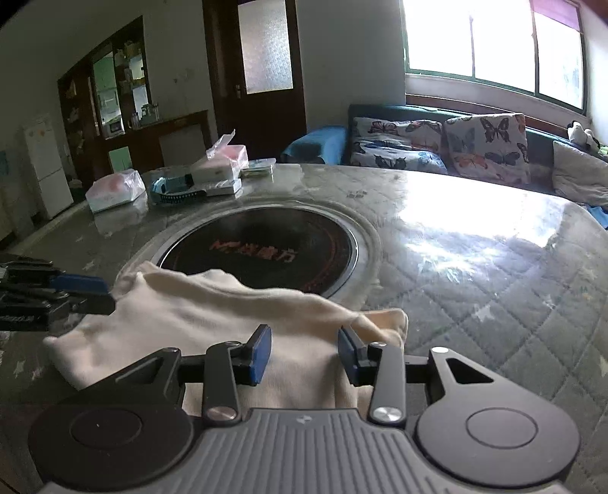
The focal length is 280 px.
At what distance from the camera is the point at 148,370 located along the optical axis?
0.07m

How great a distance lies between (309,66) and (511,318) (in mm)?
2229

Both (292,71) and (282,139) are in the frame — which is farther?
(282,139)

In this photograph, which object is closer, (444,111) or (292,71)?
(444,111)

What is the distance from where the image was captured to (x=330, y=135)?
153.6 cm

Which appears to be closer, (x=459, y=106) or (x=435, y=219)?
(x=435, y=219)

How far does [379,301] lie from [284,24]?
2.71 metres

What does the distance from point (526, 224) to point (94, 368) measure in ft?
1.74

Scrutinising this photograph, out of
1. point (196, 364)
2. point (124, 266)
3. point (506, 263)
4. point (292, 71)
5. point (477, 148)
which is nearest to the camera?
point (196, 364)

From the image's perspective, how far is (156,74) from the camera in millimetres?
2109

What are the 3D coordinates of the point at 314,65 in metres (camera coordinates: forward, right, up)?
(1.770, 0.083, 1.502)

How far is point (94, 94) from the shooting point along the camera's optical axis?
2735 mm

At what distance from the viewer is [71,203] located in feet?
9.82

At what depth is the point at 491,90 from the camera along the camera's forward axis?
1.79 m

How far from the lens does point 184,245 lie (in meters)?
0.35

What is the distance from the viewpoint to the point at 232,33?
192.5cm

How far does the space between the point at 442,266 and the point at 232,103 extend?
2.71m

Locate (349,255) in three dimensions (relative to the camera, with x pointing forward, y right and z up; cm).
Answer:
(30.0, 4.8, 0.8)

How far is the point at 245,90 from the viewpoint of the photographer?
2.28 m

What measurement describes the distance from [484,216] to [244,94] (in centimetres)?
259.9

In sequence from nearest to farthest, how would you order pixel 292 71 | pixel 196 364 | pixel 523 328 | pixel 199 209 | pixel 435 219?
pixel 196 364 < pixel 523 328 < pixel 435 219 < pixel 199 209 < pixel 292 71

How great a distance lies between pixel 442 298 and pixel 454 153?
1.76 m

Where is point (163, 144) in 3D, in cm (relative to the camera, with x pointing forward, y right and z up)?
(231.7, -136.0, 114.6)
